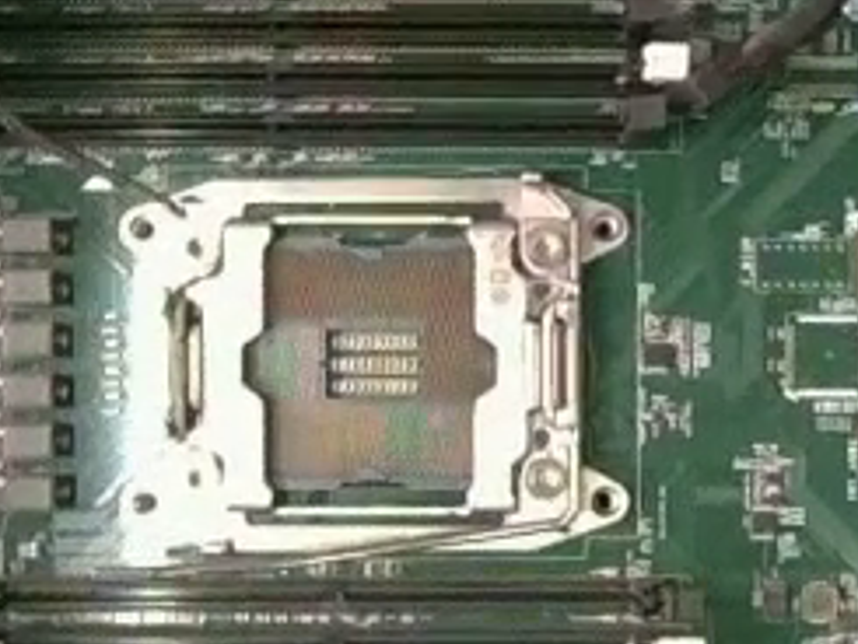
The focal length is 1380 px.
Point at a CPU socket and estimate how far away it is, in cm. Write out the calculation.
Position in the image: (351, 348)
Endpoints: (129, 371), (581, 366)
Size in pixels = √((581 − 129)² + (371 − 366)²) = 452 px
Actual size ≈ 9.3 cm
Depth = focal length × actual size / size in pixels = 1380 × 9.3 / 452 = 28.4 cm
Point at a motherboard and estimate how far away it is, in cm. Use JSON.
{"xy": [309, 456], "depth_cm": 28.2}
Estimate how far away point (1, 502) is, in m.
0.283
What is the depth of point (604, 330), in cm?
28.4
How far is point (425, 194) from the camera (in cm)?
28.2
